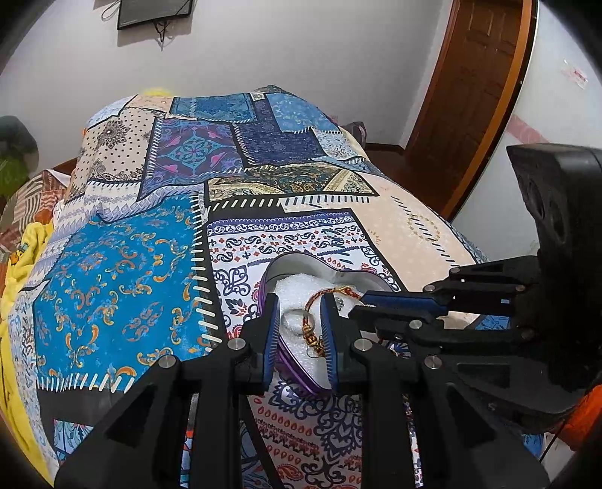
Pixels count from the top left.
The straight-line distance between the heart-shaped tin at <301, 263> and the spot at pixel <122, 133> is 0.501 m.
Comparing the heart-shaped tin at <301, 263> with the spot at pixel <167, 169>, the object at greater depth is the spot at pixel <167, 169>.
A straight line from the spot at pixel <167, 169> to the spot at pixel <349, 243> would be 0.360 m long.
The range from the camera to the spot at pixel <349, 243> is 0.240 m.
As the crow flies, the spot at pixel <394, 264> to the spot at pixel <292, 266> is 0.123 m.
